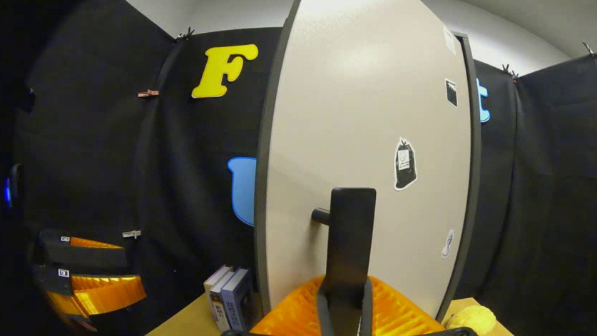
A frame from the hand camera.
the spot at pixel (484, 282) distance from lens	750 mm
depth reading for the spot at pixel (286, 127)	148 mm
nearer the camera, the spot at pixel (347, 247) or the spot at pixel (172, 282)	the spot at pixel (347, 247)
